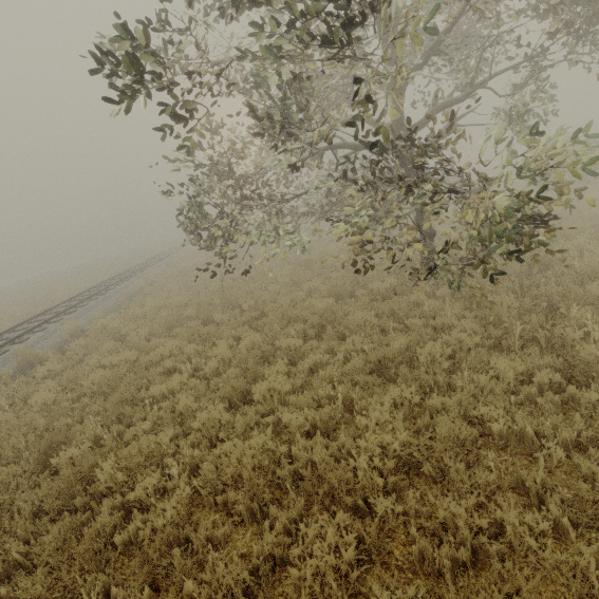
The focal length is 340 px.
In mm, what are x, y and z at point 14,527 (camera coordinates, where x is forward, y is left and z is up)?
(4325, 3612, -2884)

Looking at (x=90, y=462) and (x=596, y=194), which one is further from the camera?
(x=596, y=194)

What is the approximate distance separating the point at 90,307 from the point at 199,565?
15.2 meters

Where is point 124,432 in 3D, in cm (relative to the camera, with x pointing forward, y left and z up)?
(645, 333, -252)

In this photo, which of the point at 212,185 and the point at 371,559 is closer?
the point at 371,559

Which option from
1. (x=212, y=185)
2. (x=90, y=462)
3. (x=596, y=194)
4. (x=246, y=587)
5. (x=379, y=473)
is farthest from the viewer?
(x=596, y=194)

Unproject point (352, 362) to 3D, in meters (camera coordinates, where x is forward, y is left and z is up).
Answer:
(6.27, -0.97, -1.16)

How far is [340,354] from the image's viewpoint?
6957 millimetres

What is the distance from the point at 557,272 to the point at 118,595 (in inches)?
421

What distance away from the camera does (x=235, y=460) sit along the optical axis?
14.1 feet

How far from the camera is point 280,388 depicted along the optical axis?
5964 millimetres

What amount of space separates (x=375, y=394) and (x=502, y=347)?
288 centimetres

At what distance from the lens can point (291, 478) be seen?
14.8 feet

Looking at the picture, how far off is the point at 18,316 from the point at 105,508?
19658 millimetres

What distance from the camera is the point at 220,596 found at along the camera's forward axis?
310 cm

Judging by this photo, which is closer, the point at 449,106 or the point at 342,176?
the point at 342,176

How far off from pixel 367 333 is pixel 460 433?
359 cm

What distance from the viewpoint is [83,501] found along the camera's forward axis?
4.78 meters

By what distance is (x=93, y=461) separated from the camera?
5048 millimetres

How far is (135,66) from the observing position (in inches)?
142

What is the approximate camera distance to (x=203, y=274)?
19.0 m

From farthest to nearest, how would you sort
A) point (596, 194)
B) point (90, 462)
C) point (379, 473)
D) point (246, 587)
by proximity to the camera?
point (596, 194), point (90, 462), point (379, 473), point (246, 587)

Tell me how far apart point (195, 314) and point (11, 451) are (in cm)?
627
